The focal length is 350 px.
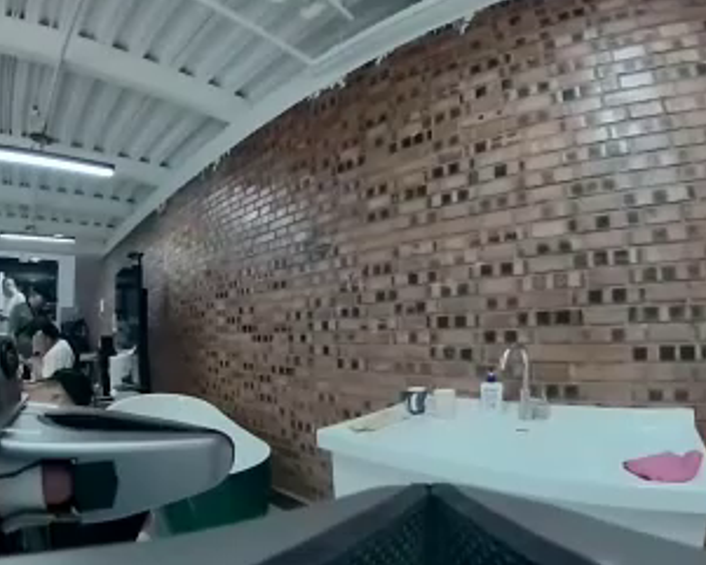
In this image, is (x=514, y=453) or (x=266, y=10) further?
(x=266, y=10)

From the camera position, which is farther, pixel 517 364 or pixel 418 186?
pixel 418 186

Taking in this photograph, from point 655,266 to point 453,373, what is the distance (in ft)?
2.580

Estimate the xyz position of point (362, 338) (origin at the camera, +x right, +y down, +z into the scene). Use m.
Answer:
(0.038, 0.249, 1.569)

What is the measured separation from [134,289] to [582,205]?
349.9 cm

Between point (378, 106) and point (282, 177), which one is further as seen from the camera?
point (282, 177)

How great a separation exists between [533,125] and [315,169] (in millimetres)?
1146

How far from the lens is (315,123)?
195.1 centimetres

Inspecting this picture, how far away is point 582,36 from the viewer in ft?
3.231

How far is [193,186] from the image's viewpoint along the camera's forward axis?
120.62 inches

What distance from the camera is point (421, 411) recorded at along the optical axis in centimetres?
121.6

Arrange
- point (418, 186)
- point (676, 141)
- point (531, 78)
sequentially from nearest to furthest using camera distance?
point (676, 141) → point (531, 78) → point (418, 186)

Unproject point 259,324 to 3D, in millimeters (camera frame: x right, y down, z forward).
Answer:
(-565, 247, 2146)

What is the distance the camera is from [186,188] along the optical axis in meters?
3.186

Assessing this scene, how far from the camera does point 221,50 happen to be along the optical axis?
2.197m

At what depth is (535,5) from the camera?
1117 millimetres

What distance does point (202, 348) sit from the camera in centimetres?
269.0

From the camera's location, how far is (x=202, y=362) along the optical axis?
2.691 metres

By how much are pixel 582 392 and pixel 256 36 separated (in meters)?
2.611

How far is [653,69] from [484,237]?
2.769ft

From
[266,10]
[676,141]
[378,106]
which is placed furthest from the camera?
[266,10]

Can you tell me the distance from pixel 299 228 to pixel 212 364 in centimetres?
131.0

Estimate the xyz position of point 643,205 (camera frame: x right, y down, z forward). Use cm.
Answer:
(86.0, -25.5, 83.7)
